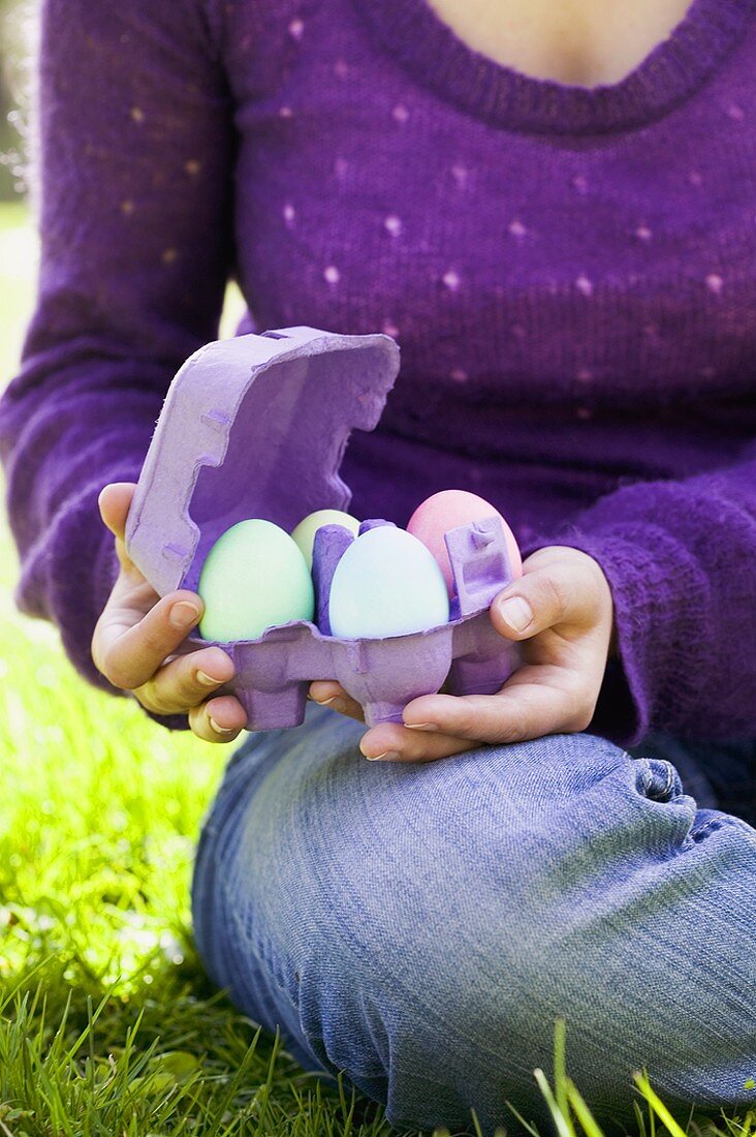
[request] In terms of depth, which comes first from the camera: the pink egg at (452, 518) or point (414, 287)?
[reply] The pink egg at (452, 518).
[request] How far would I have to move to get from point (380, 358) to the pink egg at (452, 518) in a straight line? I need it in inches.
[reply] 3.1 in.
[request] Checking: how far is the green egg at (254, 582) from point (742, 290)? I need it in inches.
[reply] 12.6 in.
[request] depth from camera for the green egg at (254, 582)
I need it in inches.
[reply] 31.3 in.
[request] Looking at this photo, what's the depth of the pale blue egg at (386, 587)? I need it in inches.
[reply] 30.4 in.
